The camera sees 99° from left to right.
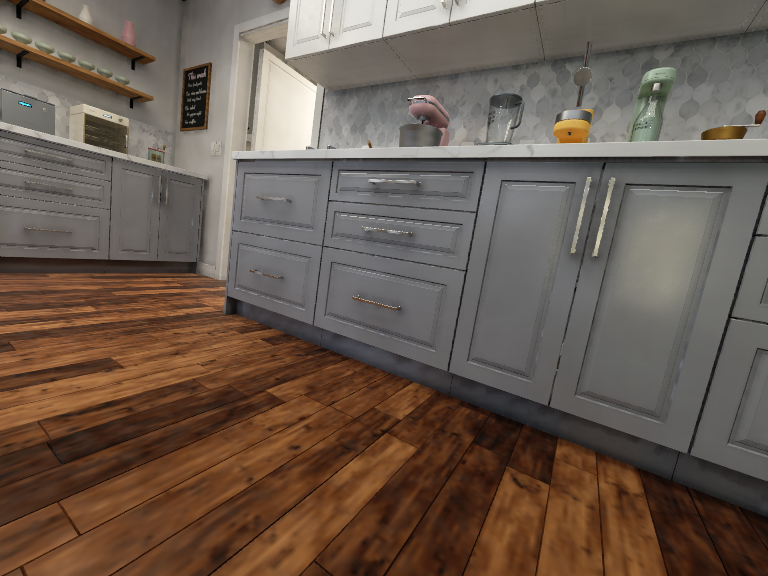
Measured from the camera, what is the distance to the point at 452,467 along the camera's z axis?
85.3 cm

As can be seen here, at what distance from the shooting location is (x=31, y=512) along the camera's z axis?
56.8 centimetres

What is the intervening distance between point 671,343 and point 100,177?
3298 mm

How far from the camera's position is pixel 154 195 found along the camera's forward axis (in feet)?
8.715

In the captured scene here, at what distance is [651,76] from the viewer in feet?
3.556

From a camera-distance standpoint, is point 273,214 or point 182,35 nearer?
point 273,214

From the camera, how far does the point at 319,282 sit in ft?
4.961

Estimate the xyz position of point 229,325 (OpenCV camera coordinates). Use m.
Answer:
(-0.815, 0.198, 1.731)

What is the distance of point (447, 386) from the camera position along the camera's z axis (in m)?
1.281

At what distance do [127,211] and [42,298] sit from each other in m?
1.050

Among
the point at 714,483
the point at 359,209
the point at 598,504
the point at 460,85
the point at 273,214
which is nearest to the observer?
the point at 598,504

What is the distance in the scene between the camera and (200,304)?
6.742ft

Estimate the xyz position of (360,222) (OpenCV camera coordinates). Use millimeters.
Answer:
(-99, -275, 1380)

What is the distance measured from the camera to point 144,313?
5.642 feet

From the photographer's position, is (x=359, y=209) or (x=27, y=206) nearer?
(x=359, y=209)

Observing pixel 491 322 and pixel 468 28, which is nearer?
pixel 491 322

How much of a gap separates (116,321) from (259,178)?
96.2 centimetres

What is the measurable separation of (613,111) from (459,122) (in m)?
0.695

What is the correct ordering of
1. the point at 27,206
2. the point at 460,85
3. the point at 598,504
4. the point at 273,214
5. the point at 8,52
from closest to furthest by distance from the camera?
1. the point at 598,504
2. the point at 273,214
3. the point at 460,85
4. the point at 27,206
5. the point at 8,52

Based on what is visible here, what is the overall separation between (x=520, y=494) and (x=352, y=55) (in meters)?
2.044

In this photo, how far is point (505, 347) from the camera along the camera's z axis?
109.5cm

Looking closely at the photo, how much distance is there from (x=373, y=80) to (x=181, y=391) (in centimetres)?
193.5

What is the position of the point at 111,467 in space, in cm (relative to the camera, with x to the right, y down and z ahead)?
(-57.2, 37.7, 69.0)
